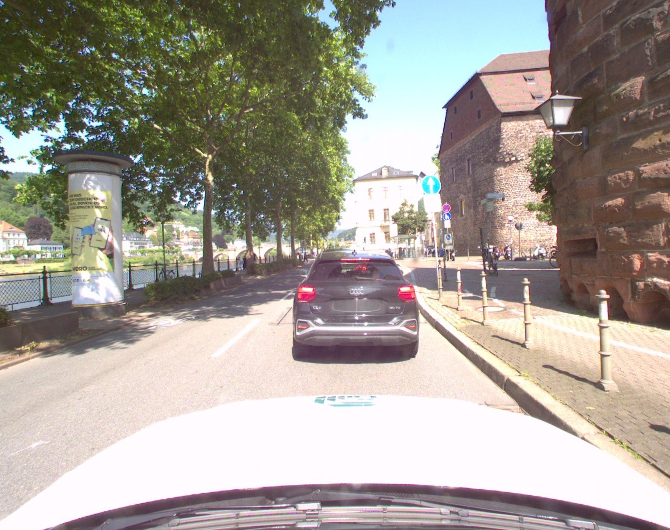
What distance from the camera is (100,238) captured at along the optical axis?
33.2ft

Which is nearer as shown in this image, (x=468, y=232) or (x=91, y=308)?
(x=91, y=308)

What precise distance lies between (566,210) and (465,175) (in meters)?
42.2

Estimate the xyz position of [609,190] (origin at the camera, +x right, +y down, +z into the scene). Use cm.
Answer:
(438, -119, 601)

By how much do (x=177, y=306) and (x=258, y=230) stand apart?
3311 cm

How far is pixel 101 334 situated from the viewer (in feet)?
27.7

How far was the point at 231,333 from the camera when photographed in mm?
7397

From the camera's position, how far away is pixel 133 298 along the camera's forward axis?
14591 mm

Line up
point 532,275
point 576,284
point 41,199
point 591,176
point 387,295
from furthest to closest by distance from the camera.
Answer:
point 41,199
point 532,275
point 576,284
point 591,176
point 387,295

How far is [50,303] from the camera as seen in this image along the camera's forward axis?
515 inches

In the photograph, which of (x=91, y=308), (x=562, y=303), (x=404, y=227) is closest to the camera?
(x=562, y=303)

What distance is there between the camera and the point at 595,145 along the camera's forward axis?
6272 mm

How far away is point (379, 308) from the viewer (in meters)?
5.00

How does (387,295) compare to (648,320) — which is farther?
(648,320)

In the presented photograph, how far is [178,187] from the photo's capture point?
26182 mm

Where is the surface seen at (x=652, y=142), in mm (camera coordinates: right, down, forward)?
(4515, -1724, 5326)

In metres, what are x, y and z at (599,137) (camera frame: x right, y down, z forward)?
(4.33, -2.07, 6.14)

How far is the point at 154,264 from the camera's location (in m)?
20.3

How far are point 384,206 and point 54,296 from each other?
59105 mm

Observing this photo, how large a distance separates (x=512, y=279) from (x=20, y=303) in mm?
16166

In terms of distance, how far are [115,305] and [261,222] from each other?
130 feet

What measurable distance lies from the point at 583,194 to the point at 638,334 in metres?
2.60

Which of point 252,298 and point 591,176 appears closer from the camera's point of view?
point 591,176
